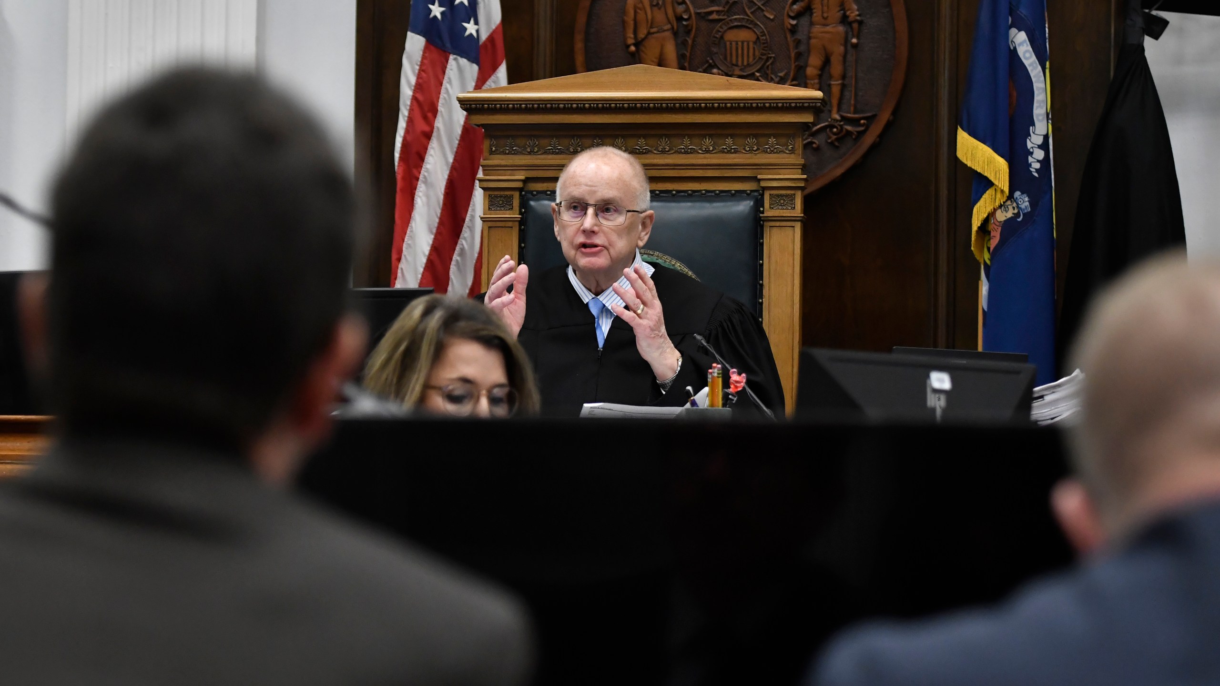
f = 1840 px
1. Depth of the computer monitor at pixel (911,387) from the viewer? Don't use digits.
Two hundred ninety-four centimetres.
